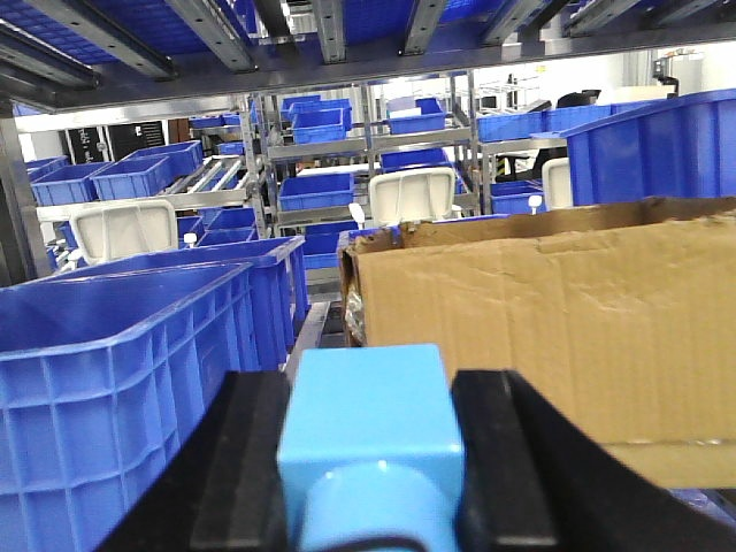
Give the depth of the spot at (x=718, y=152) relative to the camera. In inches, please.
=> 22.4 inches.
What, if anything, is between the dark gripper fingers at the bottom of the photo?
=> A light blue object
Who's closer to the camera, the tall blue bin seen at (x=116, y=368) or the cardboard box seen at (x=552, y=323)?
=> The tall blue bin.
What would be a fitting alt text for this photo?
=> A robot gripper's view of a workspace with storage containers and metal shelving.
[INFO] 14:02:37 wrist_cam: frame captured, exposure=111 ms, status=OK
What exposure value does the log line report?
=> 111 ms
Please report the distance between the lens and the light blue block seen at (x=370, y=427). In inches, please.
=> 3.6 inches.
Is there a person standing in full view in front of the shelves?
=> No
